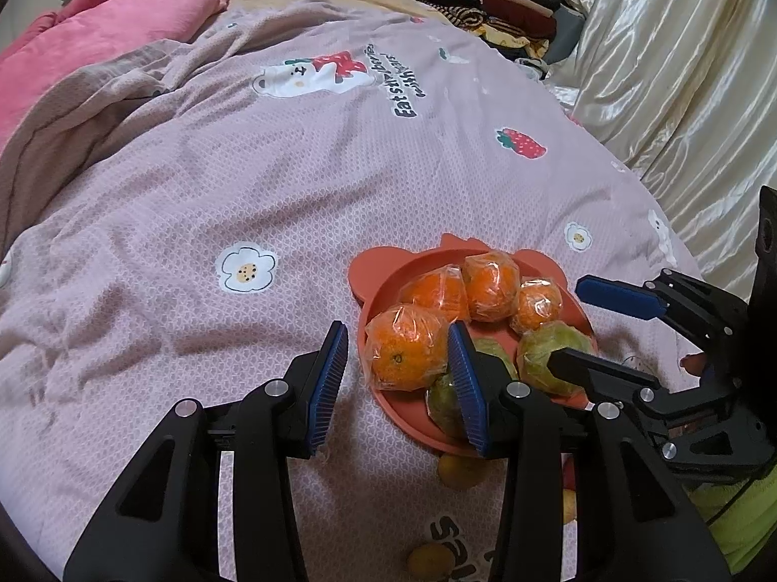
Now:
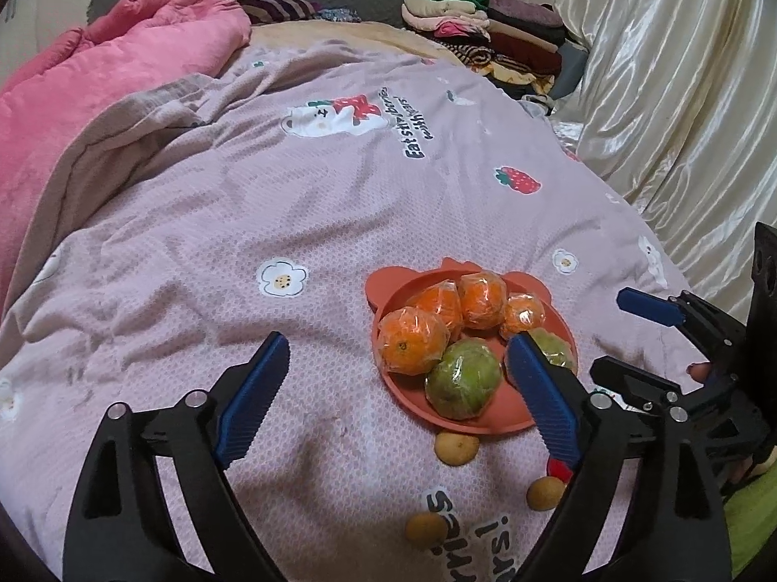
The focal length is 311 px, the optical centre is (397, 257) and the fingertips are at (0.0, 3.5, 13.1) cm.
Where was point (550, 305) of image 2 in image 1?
[566, 291]
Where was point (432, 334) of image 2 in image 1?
[435, 342]
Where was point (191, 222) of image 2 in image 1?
[144, 205]
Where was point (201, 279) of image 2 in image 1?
[149, 278]
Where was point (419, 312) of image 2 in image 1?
[418, 311]
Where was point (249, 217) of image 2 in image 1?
[208, 194]
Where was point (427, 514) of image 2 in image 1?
[430, 544]
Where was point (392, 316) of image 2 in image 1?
[383, 318]
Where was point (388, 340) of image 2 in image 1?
[379, 350]
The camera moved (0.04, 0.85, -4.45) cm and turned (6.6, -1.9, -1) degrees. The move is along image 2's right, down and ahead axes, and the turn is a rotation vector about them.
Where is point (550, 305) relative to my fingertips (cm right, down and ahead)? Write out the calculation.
Match in image 1: (566, 291)
Lens distortion: too large to triangulate
Depth by eye ≈ 23.8 cm
Right of the camera ≈ 12.9 cm
Down from the camera ≈ 4.1 cm
Offset = (right, down, depth) - fingertips = (12.9, 4.1, 23.8) - (0.0, 3.5, 13.1) = (12.9, 0.6, 10.7) cm
Between the fingers? no
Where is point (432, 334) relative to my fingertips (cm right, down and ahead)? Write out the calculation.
Match in image 1: (435, 342)
Lens distortion: small
Corrected for the turn = (435, 342) rotated by (-6.6, 1.9, 1) degrees = (445, 383)
Disparity in y = 383 - 334 = 49 px
Pixels from centre = 383 - 257 = 126 px
Depth = (focal length * move down - pixels from centre * move ahead) / disparity = (311 * 0.85 - 126 * (-4.45)) / 49 = (264.35 - (-560.7)) / 49 = 825.05 / 49 = 16.8 cm
Right of the camera ≈ 2.0 cm
Down from the camera ≈ 4.3 cm
Offset = (right, down, depth) - fingertips = (2.0, 4.3, 16.8) - (0.0, 3.5, 13.1) = (2.0, 0.8, 3.7) cm
Between the fingers? no
